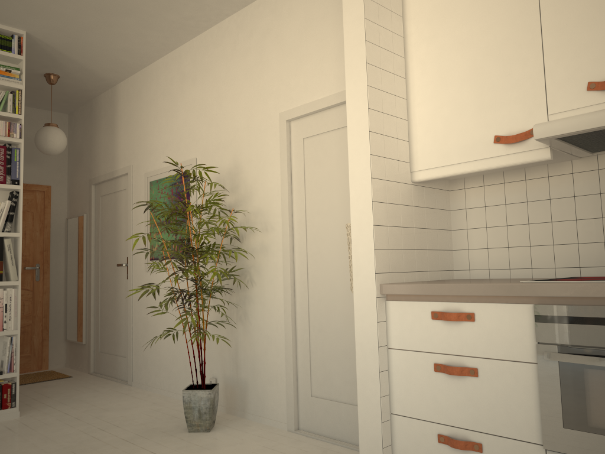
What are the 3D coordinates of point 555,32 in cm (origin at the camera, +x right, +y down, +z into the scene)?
(92, -69, 190)

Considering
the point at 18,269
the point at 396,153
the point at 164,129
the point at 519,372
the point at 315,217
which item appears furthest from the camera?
the point at 164,129

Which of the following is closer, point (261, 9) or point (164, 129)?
point (261, 9)

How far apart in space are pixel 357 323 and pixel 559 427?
81cm

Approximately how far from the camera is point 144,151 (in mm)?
4772

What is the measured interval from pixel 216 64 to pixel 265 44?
57cm

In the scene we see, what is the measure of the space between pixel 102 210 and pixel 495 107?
4.43 meters

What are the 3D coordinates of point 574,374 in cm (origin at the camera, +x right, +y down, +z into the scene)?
(82, 46, 159)

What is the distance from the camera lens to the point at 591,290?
1.55m

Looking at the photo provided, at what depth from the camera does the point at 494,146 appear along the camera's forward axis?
2043 millimetres

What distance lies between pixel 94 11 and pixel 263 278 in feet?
7.49

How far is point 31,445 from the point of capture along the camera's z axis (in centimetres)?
314

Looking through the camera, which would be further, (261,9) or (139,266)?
(139,266)

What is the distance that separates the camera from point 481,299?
1.83 metres

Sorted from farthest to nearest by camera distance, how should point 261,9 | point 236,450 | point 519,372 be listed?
point 261,9
point 236,450
point 519,372

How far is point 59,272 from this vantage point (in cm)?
591

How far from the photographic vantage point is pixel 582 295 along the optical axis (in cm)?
156

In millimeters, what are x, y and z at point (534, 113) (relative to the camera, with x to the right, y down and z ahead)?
(859, -407, 1940)

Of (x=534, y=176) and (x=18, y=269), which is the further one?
(x=18, y=269)

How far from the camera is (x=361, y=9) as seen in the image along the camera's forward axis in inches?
86.4

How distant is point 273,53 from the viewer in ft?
11.6

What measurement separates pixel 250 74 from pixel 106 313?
9.75 ft

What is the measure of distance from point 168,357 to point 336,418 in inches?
72.0
